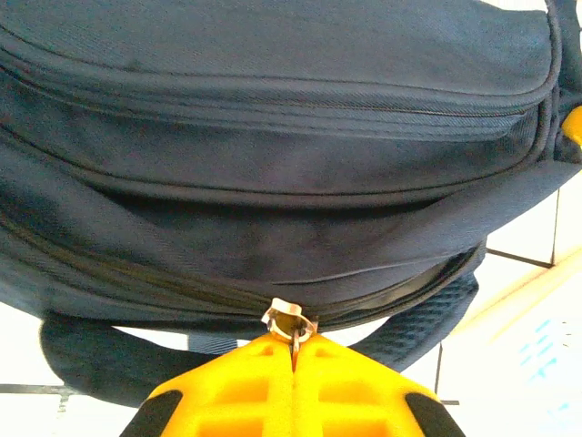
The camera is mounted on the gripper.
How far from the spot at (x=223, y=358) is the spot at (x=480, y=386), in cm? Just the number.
22.3

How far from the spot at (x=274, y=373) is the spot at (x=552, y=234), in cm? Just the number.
28.4

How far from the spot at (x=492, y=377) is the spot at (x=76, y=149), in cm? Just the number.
27.0

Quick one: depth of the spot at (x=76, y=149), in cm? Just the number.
12.7

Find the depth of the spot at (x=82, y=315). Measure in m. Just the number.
0.116

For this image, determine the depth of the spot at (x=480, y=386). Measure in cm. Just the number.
23.3

